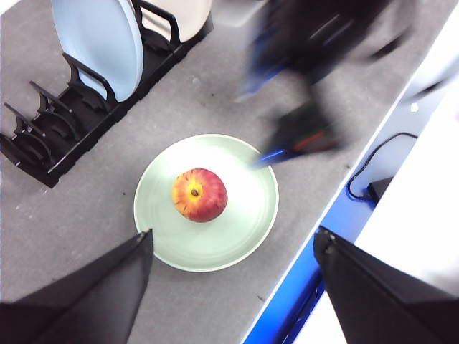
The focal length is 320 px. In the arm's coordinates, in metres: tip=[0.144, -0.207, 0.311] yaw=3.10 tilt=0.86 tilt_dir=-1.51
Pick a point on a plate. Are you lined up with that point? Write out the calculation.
Plate: pixel (237, 237)
Where the gripper would land if lowered vertically: (264, 312)
Gap right in the image ≈ -0.032 m
Gap up in the image ≈ 0.092 m
Image right, in the arm's axes = (cos(yaw), sin(yaw)) = (cos(3.10), sin(3.10)) = (-0.999, 0.042)
Image up, in the arm's axes = (-sin(yaw), cos(yaw)) = (-0.042, -0.999)
Move = gap right * image right + gap up * image up = -0.032 * (-0.999, 0.042) + 0.092 * (-0.042, -0.999) = (0.028, -0.093) m
New position = tip + move = (0.144, -0.207) + (0.028, -0.093) = (0.172, -0.300) m
Distance to move = sqrt(0.028^2 + (-0.093)^2) = 0.097 m
Lined up (within 0.02 m)? 0.097 >= 0.02, so no
